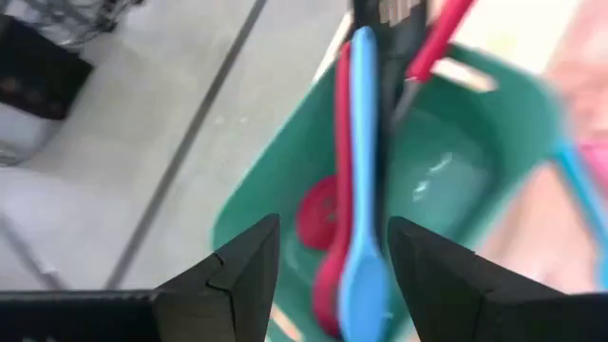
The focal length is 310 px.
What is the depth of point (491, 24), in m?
0.393
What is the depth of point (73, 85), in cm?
204.9
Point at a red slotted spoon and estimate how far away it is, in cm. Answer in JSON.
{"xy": [323, 223], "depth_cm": 35.6}
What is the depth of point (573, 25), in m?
0.356
